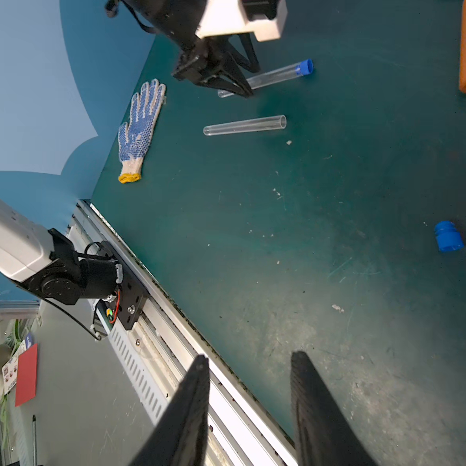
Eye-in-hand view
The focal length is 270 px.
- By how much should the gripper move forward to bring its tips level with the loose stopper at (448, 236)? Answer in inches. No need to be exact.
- 5 inches
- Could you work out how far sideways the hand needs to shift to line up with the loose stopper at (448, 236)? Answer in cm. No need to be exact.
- right 16 centimeters
